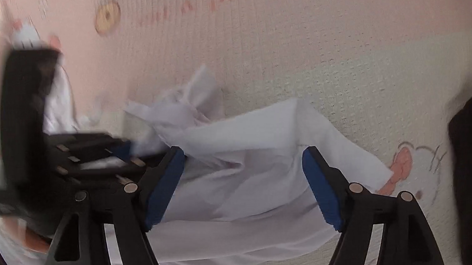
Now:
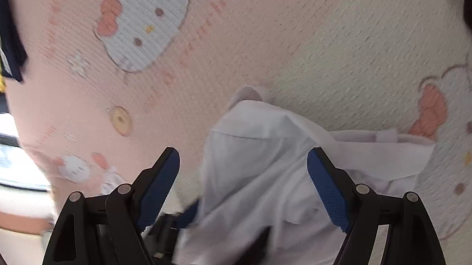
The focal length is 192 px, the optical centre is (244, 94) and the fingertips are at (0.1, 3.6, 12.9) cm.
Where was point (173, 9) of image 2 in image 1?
out of view
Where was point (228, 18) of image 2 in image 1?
out of view
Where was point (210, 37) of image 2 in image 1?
[255, 1]
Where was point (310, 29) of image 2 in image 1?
[346, 55]
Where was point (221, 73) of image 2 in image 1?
[248, 35]
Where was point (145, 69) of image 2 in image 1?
out of view
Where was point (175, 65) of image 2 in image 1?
[203, 1]
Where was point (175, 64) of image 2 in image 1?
[203, 0]
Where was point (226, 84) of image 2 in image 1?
[248, 48]
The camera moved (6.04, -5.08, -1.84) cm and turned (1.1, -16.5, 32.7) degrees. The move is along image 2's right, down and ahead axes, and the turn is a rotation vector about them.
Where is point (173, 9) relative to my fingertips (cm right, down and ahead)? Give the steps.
Match in image 1: out of view, so can't triangulate
Depth by eye ≈ 26.4 cm
Right of the camera ≈ -11.1 cm
Down from the camera ≈ -13.2 cm
Offset = (right, down, depth) - fingertips = (-11.1, -13.2, 26.4) - (0.1, 3.6, 12.9) = (-11.2, -16.8, 13.5) cm
Between the fingers? no
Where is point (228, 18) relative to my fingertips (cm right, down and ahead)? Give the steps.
Match in image 1: out of view, so can't triangulate
Depth by eye ≈ 25.3 cm
Right of the camera ≈ -2.3 cm
Down from the camera ≈ -10.5 cm
Offset = (right, down, depth) - fingertips = (-2.3, -10.5, 25.3) - (0.1, 3.6, 12.9) = (-2.4, -14.1, 12.4) cm
Between the fingers? no
